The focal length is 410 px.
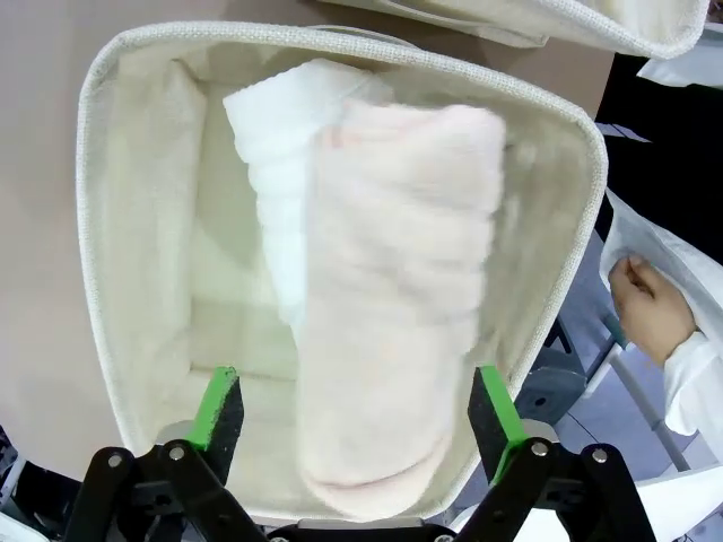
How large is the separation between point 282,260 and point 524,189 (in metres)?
0.144

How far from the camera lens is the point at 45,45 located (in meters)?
0.192

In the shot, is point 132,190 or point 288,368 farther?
point 288,368

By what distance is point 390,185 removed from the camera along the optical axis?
149mm

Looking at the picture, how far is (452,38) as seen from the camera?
0.221 meters

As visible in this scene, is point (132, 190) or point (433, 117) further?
point (132, 190)

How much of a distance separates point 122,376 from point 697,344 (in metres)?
0.431

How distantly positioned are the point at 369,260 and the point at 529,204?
113mm

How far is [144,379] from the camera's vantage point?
22.9 cm

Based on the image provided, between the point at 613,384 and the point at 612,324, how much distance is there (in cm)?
34.8

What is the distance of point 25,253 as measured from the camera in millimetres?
269

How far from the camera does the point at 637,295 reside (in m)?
0.326

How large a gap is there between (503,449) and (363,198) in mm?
101

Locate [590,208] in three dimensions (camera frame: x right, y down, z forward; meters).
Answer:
(0.100, -0.031, 0.159)

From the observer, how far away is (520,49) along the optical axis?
0.224m

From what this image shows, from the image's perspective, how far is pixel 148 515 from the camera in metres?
0.087

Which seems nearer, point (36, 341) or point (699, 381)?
point (699, 381)

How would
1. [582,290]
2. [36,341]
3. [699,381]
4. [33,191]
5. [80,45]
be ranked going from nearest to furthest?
[80,45]
[33,191]
[699,381]
[36,341]
[582,290]

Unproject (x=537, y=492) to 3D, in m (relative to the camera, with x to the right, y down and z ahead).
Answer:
(0.041, 0.050, 0.080)

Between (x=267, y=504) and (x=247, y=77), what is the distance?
278mm

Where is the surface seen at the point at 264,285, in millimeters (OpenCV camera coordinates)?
(-72, 5, 297)

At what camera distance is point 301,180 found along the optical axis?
17.7 centimetres

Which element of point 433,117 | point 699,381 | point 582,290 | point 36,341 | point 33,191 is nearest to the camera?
point 433,117
